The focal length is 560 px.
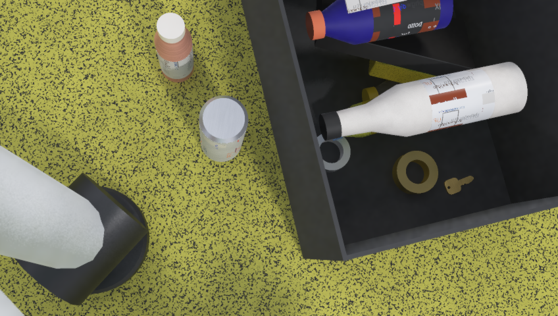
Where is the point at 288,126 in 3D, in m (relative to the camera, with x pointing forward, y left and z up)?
(0.628, -0.011, 0.035)

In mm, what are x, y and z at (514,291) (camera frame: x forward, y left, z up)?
(750, -314, -178)

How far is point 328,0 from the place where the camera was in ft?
2.225

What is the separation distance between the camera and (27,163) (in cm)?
43.4

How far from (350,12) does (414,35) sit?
13.3 centimetres

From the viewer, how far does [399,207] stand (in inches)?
29.38

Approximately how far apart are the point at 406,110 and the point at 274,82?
0.505ft

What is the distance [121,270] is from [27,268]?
0.127 m

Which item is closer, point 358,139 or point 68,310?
point 68,310

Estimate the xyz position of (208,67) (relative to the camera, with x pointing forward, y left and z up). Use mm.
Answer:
(749, 94, 120)

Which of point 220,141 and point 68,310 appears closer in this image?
point 220,141

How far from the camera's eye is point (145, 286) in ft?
2.275

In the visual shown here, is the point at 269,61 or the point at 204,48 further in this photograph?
the point at 204,48

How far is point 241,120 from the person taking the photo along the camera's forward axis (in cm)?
60.5

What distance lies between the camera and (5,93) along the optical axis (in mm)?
711

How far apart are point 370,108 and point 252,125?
18.4 centimetres

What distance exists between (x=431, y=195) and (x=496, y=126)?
0.130 metres

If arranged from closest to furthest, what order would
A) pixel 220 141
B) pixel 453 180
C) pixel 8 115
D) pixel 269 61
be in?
pixel 220 141 < pixel 269 61 < pixel 8 115 < pixel 453 180

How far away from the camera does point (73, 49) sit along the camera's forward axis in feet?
2.398

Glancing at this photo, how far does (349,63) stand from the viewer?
0.771 meters

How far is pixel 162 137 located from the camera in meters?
0.726

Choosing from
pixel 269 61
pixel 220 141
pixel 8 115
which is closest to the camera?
pixel 220 141

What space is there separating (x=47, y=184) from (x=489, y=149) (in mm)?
578
